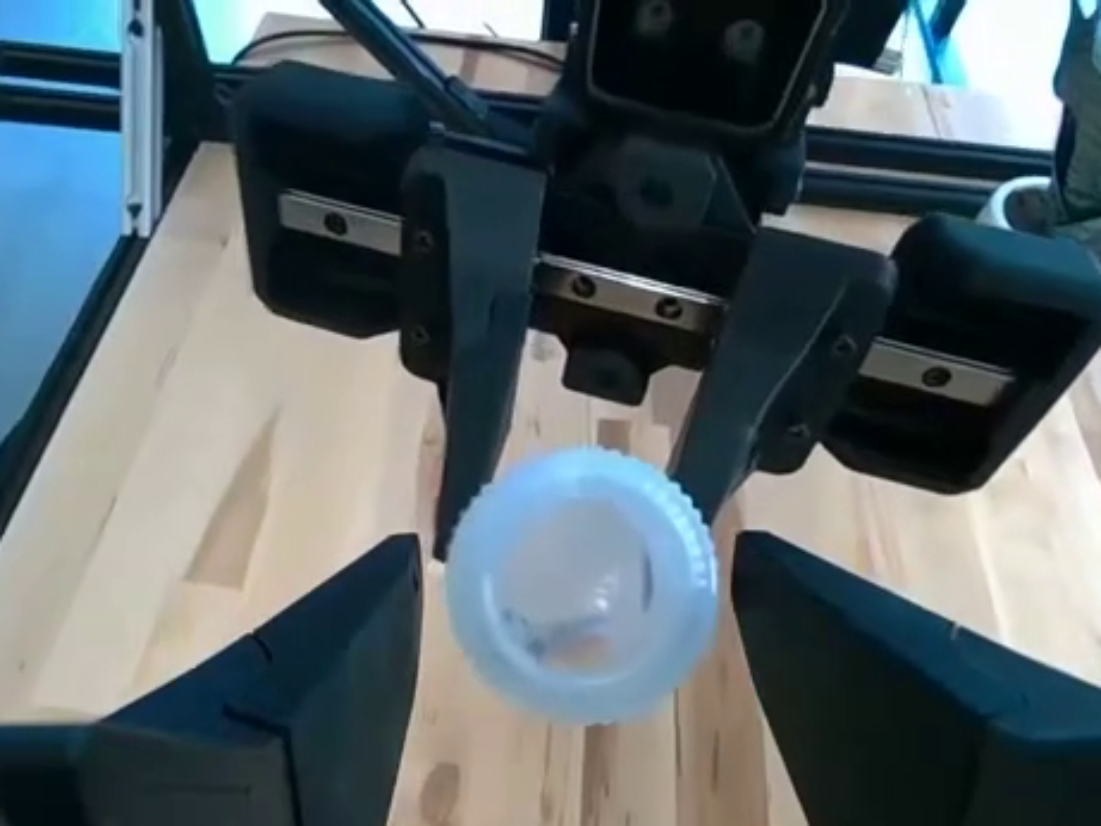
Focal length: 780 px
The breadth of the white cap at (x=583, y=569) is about 1.3 inches.
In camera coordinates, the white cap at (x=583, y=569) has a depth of 3.7 inches.
